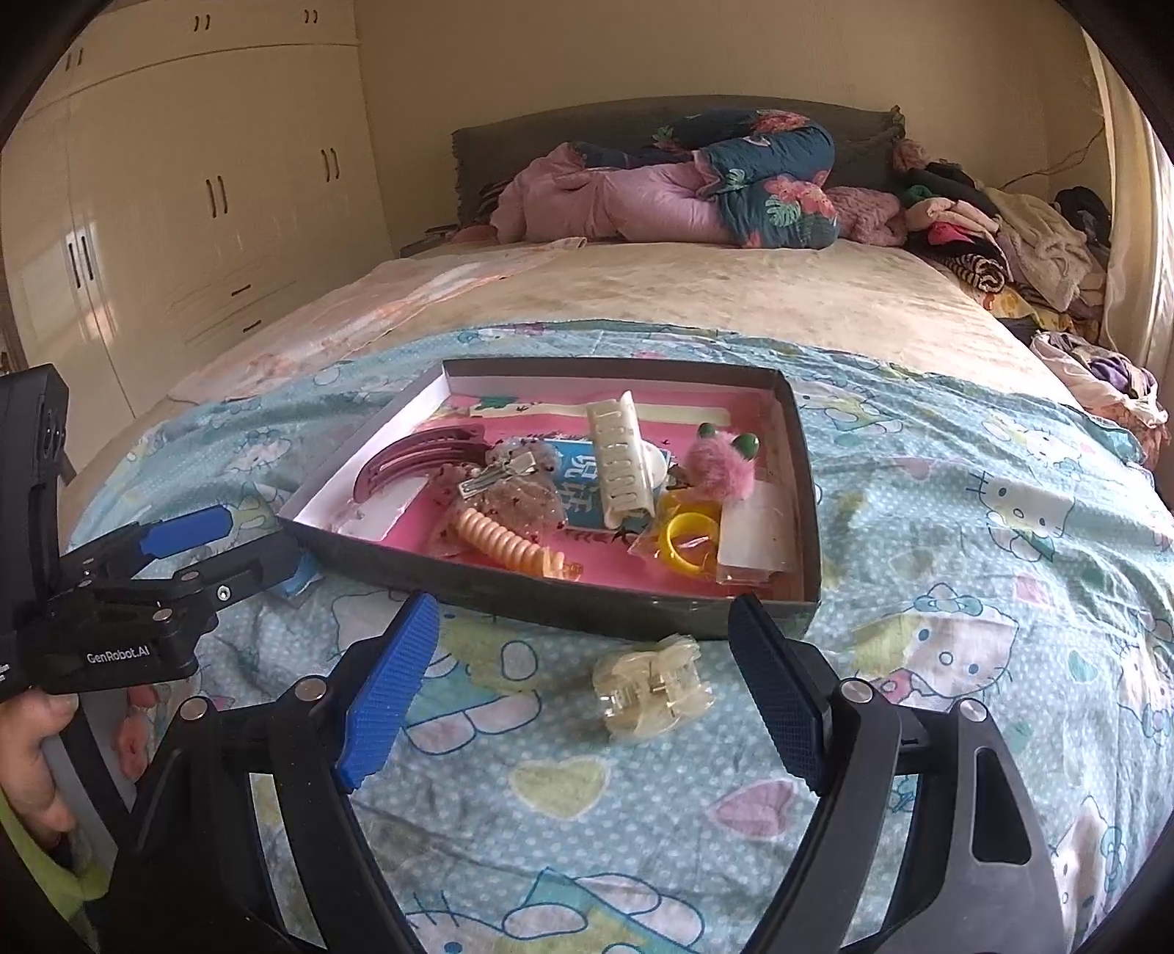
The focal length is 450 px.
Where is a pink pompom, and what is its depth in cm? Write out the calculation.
Pixel: (715, 468)
Endpoints: (697, 493), (738, 452)
Size in the image = √((738 − 697)² + (493 − 452)²) = 58 px
Physical size ≈ 2.9 cm
Distance = focal length × physical size / size in the image = 450 × 2.9 / 58 = 22.5 cm
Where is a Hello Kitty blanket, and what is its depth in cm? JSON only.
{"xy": [499, 793], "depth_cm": 14.4}
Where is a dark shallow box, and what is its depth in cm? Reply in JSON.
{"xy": [633, 614], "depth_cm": 17.8}
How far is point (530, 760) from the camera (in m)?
0.15
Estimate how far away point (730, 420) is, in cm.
33.4
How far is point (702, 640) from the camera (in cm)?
17.9
